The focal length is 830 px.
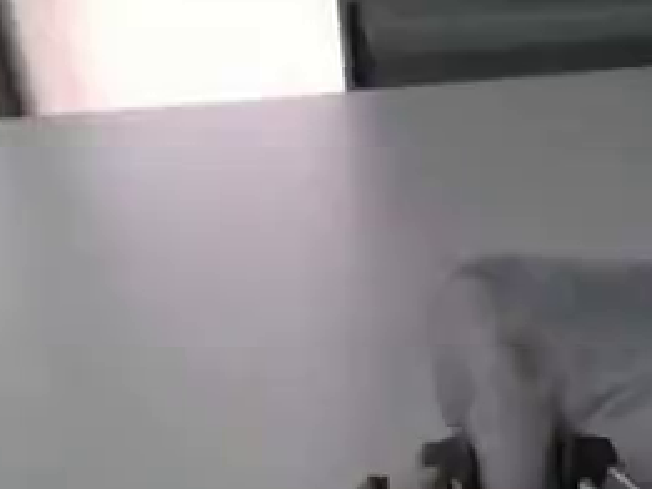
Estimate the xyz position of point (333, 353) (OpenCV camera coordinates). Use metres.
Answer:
(0.004, 0.038, 0.293)

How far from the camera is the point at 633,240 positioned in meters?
0.342

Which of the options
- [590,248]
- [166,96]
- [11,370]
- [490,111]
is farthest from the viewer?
[166,96]

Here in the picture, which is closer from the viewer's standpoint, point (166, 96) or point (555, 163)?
point (555, 163)

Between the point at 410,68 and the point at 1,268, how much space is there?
1175mm

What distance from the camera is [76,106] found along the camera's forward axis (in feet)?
5.924

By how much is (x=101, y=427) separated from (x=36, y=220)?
0.194 metres

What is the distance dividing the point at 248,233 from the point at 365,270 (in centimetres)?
7.3

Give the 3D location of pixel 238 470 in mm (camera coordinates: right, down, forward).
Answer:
(-24, 65, 243)

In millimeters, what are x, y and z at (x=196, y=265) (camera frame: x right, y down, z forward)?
(-54, 9, 372)

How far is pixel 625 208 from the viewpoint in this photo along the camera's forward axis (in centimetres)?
37.5

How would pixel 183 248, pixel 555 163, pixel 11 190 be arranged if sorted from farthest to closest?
pixel 11 190, pixel 555 163, pixel 183 248

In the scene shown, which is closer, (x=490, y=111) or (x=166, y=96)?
(x=490, y=111)

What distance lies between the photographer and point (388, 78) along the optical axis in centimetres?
149.7

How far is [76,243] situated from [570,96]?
331 millimetres

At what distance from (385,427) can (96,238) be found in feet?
0.694

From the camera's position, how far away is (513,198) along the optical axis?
39.9cm

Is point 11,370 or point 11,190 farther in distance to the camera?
point 11,190

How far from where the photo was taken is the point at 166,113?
598 millimetres

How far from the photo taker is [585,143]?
1.506ft

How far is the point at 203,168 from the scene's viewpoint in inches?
19.03

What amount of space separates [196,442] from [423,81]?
1.297 metres

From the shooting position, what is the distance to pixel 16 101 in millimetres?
1802
